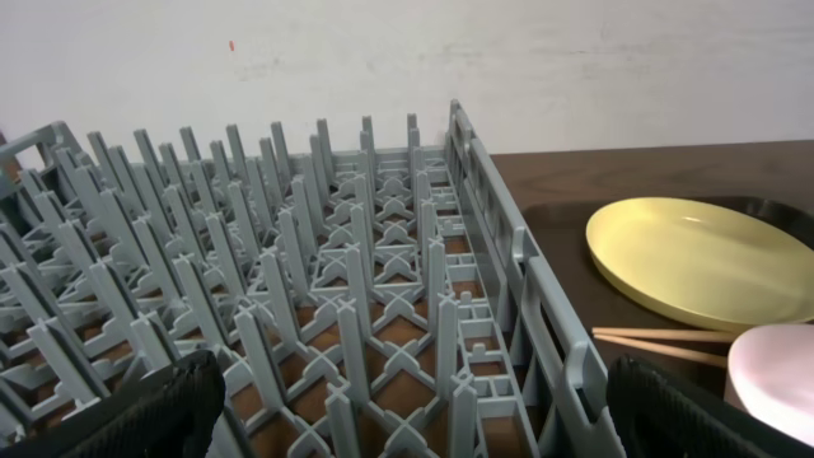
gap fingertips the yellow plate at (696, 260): 0.384m
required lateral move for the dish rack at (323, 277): left
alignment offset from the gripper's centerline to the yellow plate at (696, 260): right: 0.262m, down: 0.118m
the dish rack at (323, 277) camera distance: 0.359m
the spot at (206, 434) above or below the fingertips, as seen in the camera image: below
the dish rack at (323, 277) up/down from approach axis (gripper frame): down: 0.123m
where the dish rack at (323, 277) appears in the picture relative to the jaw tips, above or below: above
